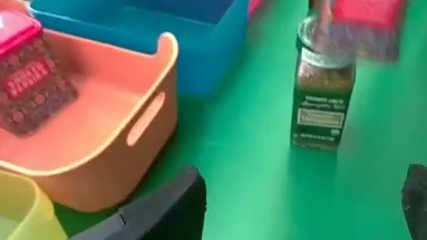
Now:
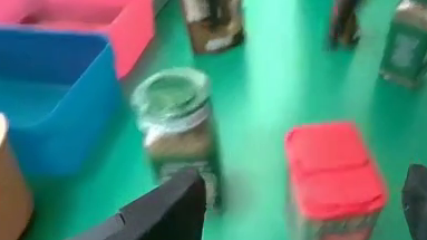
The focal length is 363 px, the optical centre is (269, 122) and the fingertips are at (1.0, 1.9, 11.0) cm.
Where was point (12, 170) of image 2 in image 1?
[173, 85]
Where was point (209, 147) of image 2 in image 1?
[348, 87]
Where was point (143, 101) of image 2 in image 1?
[306, 35]
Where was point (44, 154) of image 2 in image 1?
[189, 76]
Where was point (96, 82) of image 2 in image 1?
[235, 19]
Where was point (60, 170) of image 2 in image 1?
[201, 92]
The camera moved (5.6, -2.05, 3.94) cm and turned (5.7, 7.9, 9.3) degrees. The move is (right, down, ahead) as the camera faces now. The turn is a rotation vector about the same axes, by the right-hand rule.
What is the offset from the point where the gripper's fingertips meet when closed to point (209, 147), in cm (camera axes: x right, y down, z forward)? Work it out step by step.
Match in image 1: (348, 87)
Lens distortion: small
With the camera's turn undone = (348, 87) rotated by (-5.7, -7.9, -9.3) degrees = (293, 115)
Shift in x = 293 - 209 = 84 px
Pixels from centre = 293 - 269 = 24 px
Depth = (focal length · move right - pixels from centre · move ahead) / shift = (363 · 5.6 - 24 · 3.94) / 84 = (2032.8 - 94.56) / 84 = 1938.24 / 84 = 23.1 cm
Right of the camera = (x - centre x) · depth / focal length = (209 - 269) · 23.1 / 363 = -3.8 cm
Down from the camera = (y - centre y) · depth / focal length = (147 - 122) · 23.1 / 363 = 1.6 cm
From the fingertips = (right, down, depth) - fingertips = (-3.8, 1.6, 23.1) - (1.0, 1.9, 11.0) = (-4.8, -0.3, 12.1) cm
Would the fingertips close on that exact spot? no
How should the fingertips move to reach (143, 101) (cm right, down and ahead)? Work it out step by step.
Match in image 1: (306, 35)
Lens distortion: small
With the camera's turn undone = (306, 35) rotated by (-5.7, -7.9, -9.3) degrees = (244, 72)
Shift in x = 244 - 143 = 101 px
Pixels from centre = 244 - 269 = -25 px
Depth = (focal length · move right - pixels from centre · move ahead) / shift = (363 · 5.6 - (-25) · 3.94) / 101 = (2032.8 - (-98.5)) / 101 = 2131.3 / 101 = 21.1 cm
Right of the camera = (x - centre x) · depth / focal length = (143 - 269) · 21.1 / 363 = -7.3 cm
Down from the camera = (y - centre y) · depth / focal length = (101 - 122) · 21.1 / 363 = -1.2 cm
From the fingertips = (right, down, depth) - fingertips = (-7.3, -1.2, 21.1) - (1.0, 1.9, 11.0) = (-8.3, -3.1, 10.1) cm
Would the fingertips close on that exact spot? no
